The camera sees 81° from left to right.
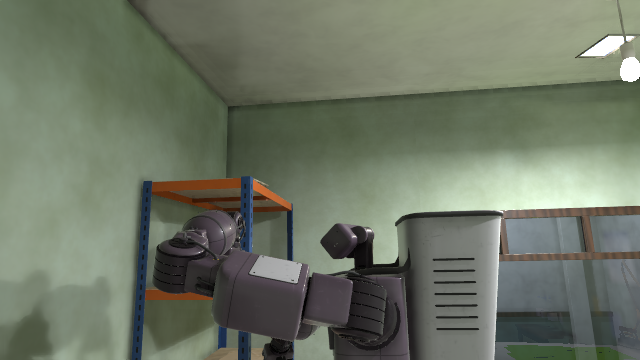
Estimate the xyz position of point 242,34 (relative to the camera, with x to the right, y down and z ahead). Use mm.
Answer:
(-361, -677, 1748)

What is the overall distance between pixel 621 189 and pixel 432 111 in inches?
46.28

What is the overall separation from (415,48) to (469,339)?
59.20 inches

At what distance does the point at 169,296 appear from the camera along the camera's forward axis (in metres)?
1.440

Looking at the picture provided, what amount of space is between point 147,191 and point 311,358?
4.578 ft

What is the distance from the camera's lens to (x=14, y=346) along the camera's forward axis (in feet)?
3.143

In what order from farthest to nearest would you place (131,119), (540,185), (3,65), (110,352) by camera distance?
1. (540,185)
2. (131,119)
3. (110,352)
4. (3,65)

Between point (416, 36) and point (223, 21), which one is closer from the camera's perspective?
point (223, 21)

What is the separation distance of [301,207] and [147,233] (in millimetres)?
1075

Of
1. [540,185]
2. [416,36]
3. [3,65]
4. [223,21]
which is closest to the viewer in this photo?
[3,65]

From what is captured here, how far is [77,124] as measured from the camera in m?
1.205

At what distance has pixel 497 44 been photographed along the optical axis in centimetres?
188.4

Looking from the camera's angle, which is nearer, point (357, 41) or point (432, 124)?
point (357, 41)

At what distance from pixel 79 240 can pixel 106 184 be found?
22.3 cm

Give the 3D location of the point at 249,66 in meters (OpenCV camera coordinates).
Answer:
(-0.384, -0.619, 2.049)

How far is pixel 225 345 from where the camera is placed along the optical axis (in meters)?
2.253

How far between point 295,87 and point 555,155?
5.374 feet

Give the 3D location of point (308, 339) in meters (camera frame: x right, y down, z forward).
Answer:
(-0.069, 0.957, 2.253)

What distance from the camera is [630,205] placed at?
2.181 metres

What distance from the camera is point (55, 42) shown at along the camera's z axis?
3.712 feet

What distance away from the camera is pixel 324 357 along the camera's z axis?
2.224 meters

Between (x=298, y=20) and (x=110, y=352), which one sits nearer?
(x=110, y=352)

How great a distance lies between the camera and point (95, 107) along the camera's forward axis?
1.291 metres
